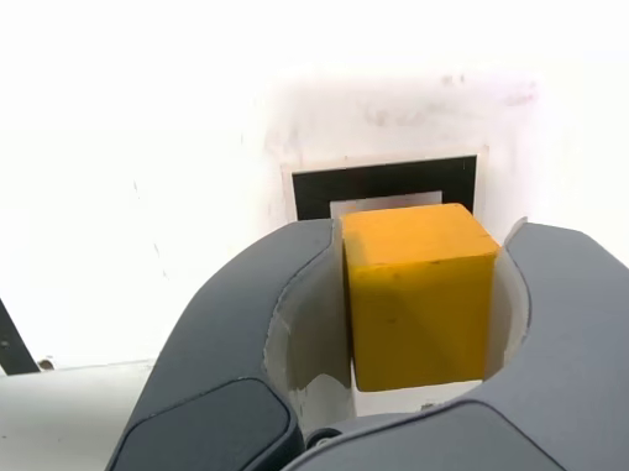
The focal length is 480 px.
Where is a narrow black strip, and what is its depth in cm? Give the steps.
Location: (451, 176)
Endpoints: (295, 192), (475, 184)
Apparent size = sqrt((475 - 295)^2 + (192 - 184)^2) = 180 px
True size: about 9.8 cm
Distance = focal length * true size / apparent size = 480 * 9.8 / 180 = 26.1 cm
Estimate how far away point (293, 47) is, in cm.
21.9
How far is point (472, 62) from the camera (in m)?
0.230
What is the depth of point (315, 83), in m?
0.228
